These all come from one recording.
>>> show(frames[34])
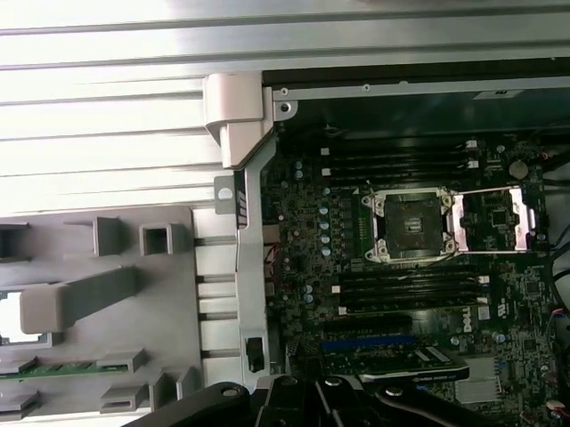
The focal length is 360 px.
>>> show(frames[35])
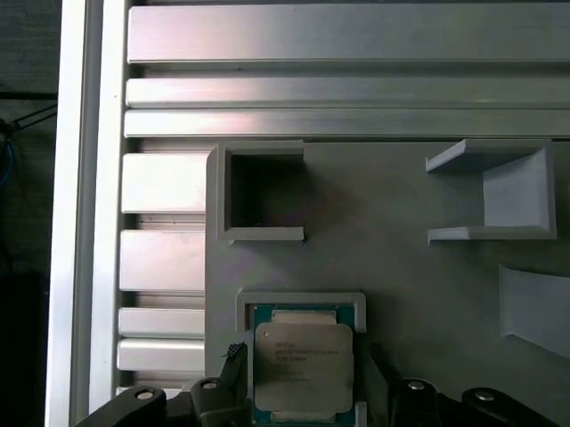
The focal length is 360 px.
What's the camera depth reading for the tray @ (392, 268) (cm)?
16.9 centimeters
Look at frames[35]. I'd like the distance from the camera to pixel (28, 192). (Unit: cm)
106.3 centimeters
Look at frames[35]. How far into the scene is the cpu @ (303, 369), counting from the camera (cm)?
15.3 centimeters
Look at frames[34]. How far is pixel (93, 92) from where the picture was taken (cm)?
38.0 centimeters
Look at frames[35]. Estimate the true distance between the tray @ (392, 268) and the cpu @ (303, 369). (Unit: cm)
6.3 centimeters
